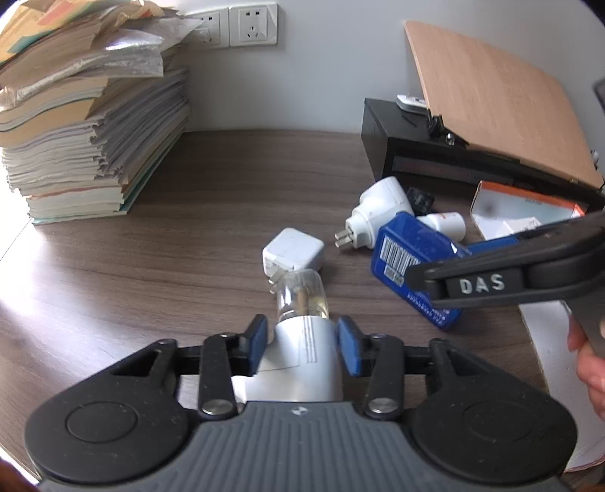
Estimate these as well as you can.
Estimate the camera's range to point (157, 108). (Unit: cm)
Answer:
34.2cm
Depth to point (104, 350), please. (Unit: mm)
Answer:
180mm
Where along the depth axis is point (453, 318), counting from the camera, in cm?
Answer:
18.7cm
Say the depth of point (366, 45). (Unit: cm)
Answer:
37.3cm
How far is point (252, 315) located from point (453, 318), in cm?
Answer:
15.5cm
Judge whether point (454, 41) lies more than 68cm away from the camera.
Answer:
Nope
